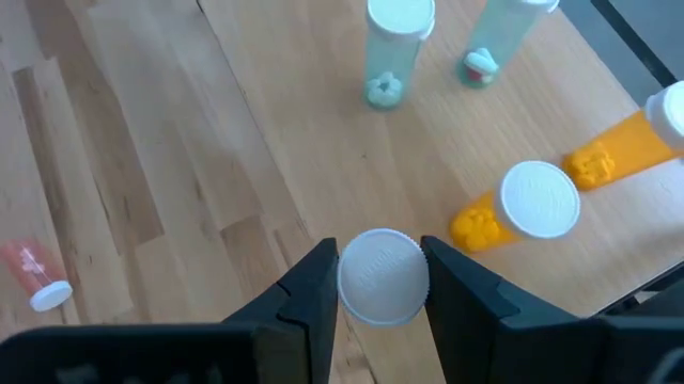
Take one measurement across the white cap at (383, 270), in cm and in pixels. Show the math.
Physical size ≈ 2.6 cm
Opposite edges: (383, 228), (383, 325)
Apparent size = 325 − 228 = 97 px
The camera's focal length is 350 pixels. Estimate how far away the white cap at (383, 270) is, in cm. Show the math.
Depth = focal length × physical size / apparent size = 350 × 2.6 / 97 = 9.4 cm
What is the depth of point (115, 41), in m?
0.367
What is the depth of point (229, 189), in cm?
32.6
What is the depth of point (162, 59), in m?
0.363
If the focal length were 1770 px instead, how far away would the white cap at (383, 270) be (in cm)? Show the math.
Depth = focal length × physical size / apparent size = 1770 × 2.6 / 97 = 47.4 cm
